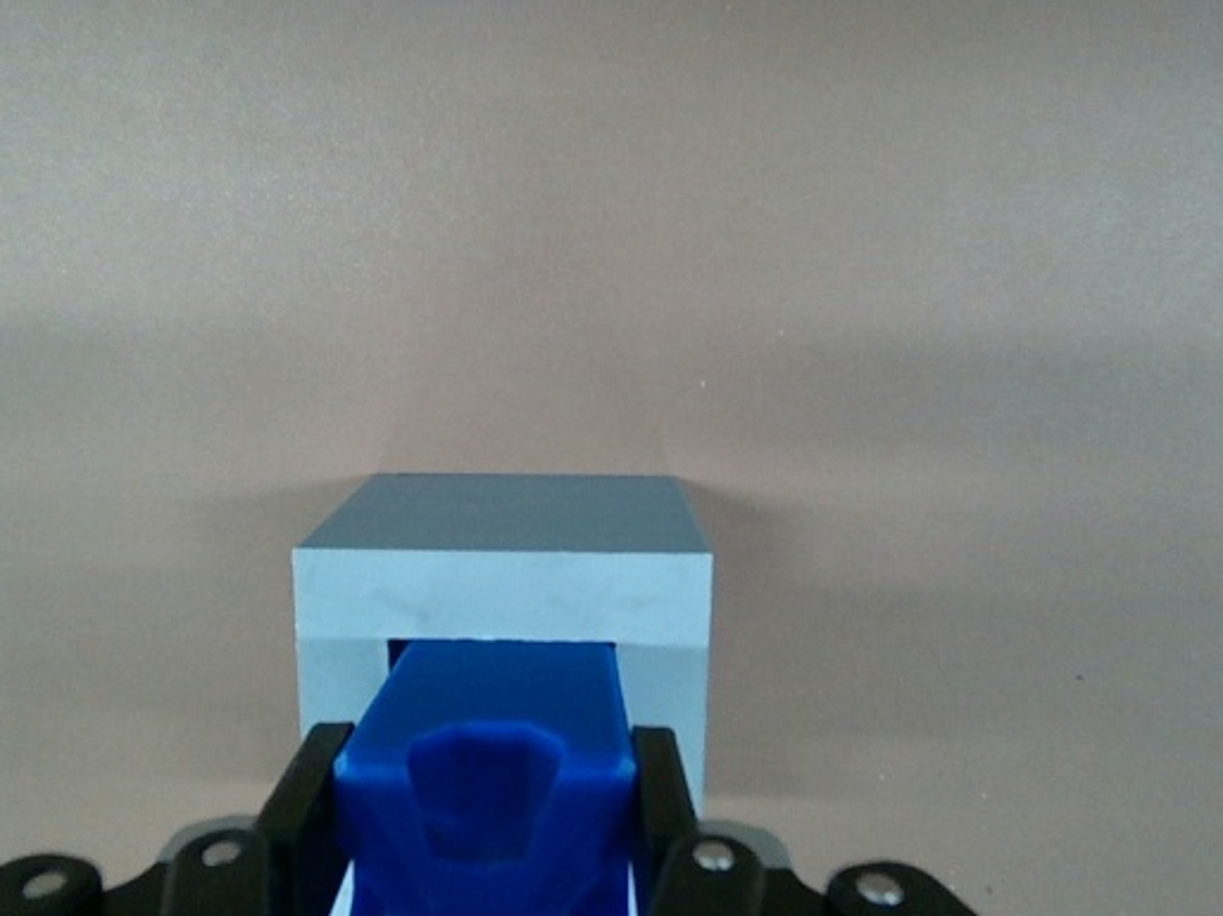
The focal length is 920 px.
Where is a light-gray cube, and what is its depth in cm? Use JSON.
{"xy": [507, 584], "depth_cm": 19.2}
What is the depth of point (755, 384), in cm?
26.3
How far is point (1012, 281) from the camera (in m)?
0.257
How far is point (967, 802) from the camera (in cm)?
28.5
